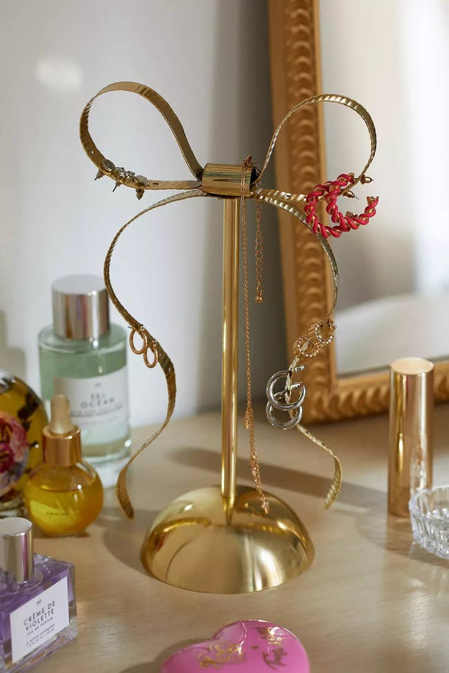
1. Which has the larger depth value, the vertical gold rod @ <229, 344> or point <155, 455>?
point <155, 455>
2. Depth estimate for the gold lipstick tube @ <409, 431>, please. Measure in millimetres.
803 millimetres
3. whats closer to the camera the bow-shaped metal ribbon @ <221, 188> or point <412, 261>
the bow-shaped metal ribbon @ <221, 188>
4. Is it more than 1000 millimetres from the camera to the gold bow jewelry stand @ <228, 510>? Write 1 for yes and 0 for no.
0
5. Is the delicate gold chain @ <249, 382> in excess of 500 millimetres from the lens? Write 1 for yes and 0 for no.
1
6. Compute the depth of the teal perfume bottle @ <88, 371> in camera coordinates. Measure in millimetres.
829 millimetres
